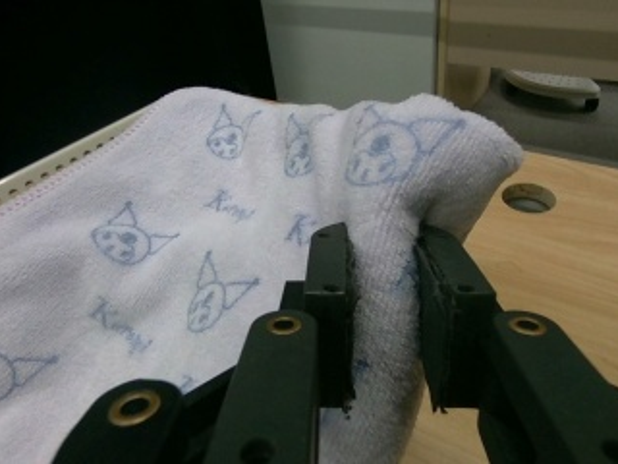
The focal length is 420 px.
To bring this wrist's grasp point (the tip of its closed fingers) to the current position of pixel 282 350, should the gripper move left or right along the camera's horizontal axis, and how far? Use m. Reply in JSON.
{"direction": "left", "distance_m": 0.022}

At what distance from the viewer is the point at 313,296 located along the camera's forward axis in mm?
77

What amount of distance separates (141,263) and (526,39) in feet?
4.551

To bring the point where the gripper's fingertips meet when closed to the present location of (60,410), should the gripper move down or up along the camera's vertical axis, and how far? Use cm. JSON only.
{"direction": "down", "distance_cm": 3.9}

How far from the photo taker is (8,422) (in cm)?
11.8

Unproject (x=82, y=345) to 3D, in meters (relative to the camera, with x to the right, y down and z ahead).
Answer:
(-0.067, 0.034, 0.129)

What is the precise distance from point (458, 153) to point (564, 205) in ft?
1.129

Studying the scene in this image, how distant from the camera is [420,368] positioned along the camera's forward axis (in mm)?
89

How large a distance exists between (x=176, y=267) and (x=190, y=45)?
1.352 meters

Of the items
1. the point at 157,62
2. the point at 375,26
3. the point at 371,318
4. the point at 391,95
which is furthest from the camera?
the point at 391,95

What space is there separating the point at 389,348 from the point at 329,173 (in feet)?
0.168

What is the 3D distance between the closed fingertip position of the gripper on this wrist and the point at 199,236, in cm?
6.2

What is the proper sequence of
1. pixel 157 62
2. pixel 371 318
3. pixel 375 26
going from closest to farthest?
1. pixel 371 318
2. pixel 157 62
3. pixel 375 26

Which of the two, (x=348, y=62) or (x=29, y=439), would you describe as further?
(x=348, y=62)

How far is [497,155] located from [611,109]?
76.07 inches

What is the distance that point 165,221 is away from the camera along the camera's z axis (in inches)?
5.94

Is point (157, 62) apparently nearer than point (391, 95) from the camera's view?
Yes

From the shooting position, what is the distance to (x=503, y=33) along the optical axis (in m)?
1.215

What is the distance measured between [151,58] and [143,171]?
4.088 ft

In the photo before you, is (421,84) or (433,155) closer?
(433,155)

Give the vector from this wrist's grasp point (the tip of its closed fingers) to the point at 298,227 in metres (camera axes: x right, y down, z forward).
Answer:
(-0.021, -0.010, 0.014)

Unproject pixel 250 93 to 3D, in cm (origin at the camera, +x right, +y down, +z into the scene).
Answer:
(-21.0, -50.0, 153.9)

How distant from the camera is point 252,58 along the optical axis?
1.476 meters

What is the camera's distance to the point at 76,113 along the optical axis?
3.803 ft

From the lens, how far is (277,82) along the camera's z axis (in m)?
1.783

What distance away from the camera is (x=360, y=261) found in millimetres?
93

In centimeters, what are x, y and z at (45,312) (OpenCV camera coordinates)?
(-8.1, 2.5, 13.5)
